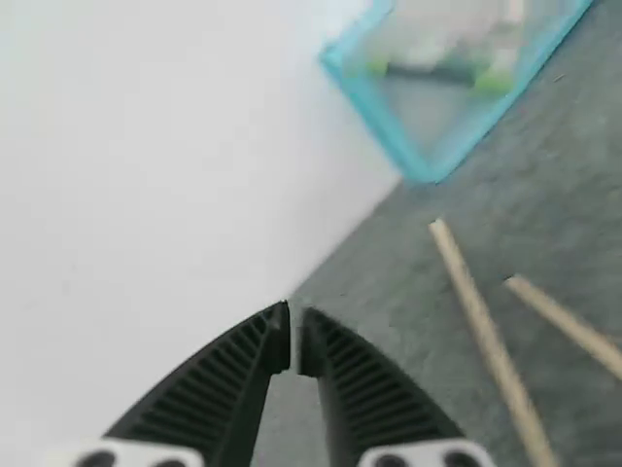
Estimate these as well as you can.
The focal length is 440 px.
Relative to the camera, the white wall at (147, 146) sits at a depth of 9.7 in.
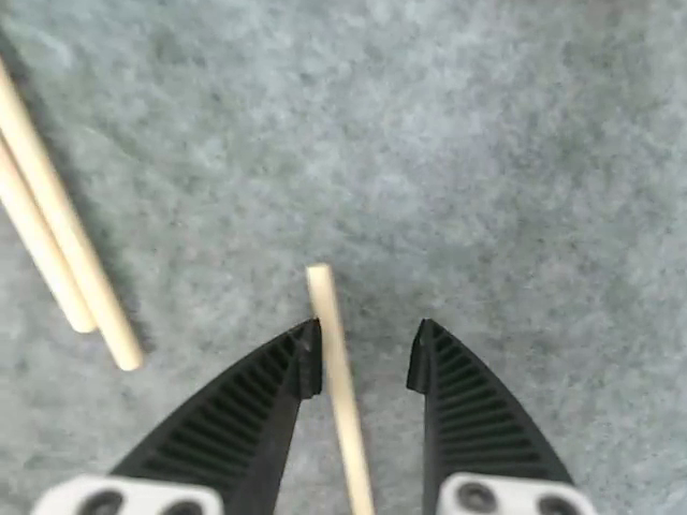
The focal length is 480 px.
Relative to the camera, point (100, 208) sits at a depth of 4.5 in.
